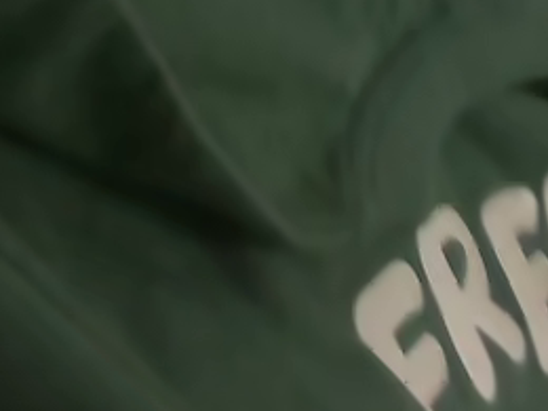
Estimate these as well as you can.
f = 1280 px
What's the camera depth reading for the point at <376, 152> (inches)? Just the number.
12.9
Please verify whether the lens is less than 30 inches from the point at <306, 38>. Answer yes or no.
yes
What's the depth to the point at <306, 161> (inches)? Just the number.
12.1
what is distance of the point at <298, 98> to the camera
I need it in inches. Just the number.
12.3
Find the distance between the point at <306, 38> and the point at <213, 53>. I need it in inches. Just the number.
1.6
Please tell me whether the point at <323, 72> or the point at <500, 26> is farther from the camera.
point at <500, 26>
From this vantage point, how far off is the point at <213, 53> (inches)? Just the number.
11.4
